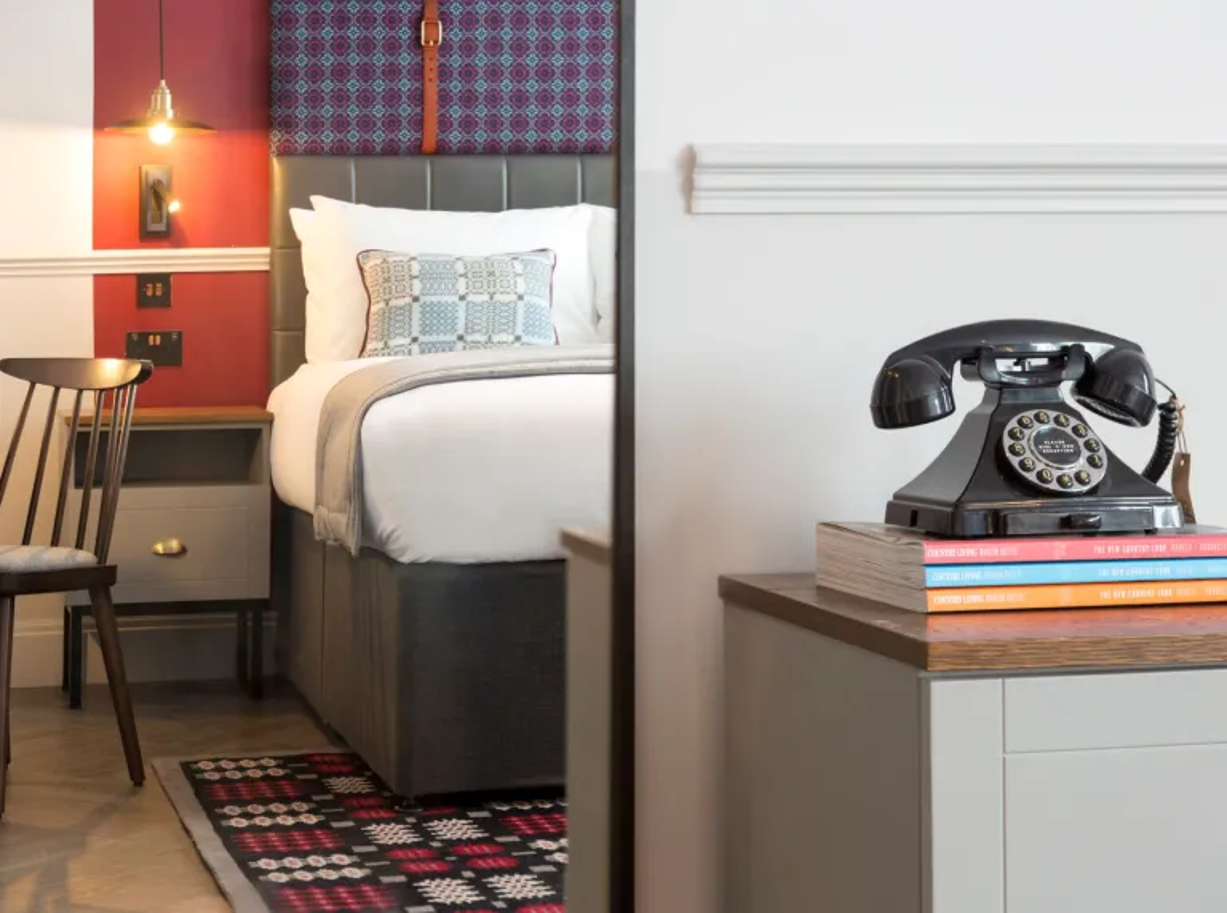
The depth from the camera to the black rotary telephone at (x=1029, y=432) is 1.79m.
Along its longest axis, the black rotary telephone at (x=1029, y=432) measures 0.24m.
